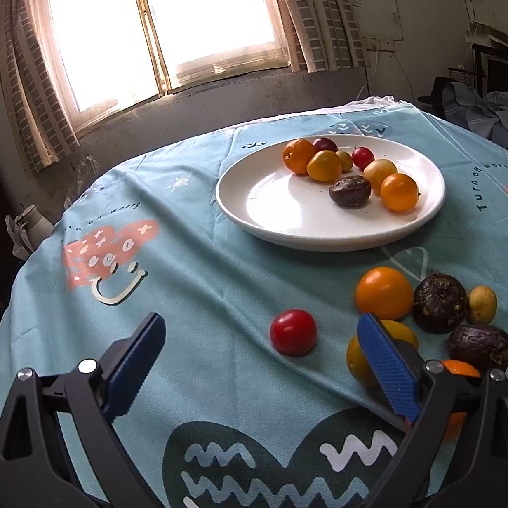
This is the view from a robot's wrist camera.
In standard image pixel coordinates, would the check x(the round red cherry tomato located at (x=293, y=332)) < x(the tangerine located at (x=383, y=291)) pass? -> yes
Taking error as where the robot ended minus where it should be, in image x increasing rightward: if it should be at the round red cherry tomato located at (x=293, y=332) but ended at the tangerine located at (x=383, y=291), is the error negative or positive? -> positive
